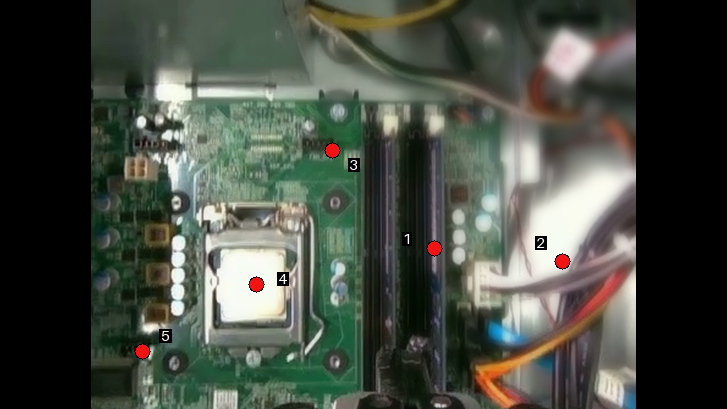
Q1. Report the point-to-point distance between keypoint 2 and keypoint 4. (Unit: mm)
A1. Approx. 156mm.

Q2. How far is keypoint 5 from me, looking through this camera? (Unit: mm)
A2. Approx. 231mm.

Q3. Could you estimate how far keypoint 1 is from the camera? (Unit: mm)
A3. Approx. 217mm.

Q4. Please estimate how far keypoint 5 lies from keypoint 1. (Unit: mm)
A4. Approx. 144mm.

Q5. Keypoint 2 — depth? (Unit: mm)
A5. Approx. 253mm.

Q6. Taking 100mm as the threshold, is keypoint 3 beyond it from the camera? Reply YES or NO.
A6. YES.

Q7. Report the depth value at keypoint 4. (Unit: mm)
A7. Approx. 227mm.

